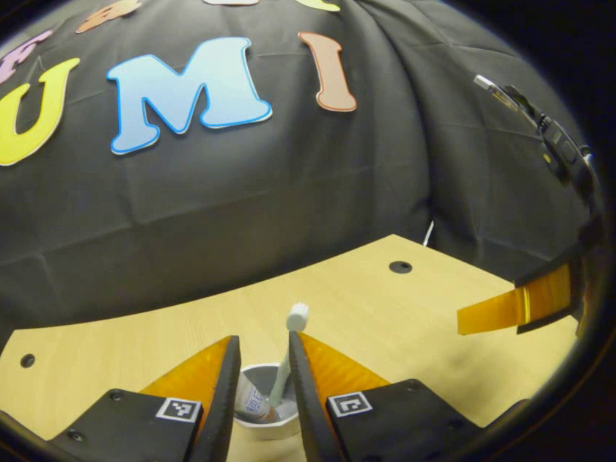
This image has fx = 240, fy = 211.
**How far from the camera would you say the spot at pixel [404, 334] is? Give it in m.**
0.326 meters or so.

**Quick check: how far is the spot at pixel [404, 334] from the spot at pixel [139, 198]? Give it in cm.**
Close to 62.2 centimeters.

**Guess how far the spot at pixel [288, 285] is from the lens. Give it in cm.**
Approximately 48.0 centimeters.

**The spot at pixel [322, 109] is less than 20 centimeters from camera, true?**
no

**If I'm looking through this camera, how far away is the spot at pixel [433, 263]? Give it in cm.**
I'd estimate 52.4 centimeters.

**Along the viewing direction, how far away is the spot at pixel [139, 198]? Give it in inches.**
I'd say 16.8 inches.

